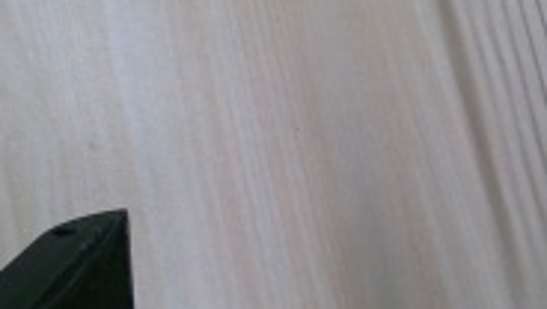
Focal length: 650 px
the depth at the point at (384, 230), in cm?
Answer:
18 centimetres
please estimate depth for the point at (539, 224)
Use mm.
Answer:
179 millimetres
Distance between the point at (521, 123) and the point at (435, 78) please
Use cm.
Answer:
3 centimetres
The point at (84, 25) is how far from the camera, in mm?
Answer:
206 millimetres
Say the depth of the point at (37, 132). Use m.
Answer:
0.20 metres
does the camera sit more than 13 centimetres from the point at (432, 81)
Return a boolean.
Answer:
true
